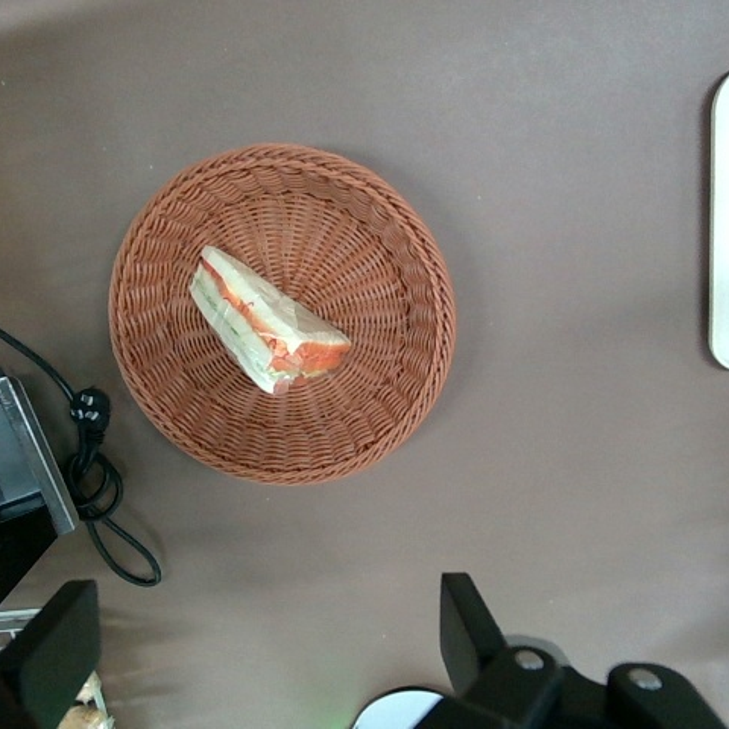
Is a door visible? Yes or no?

no

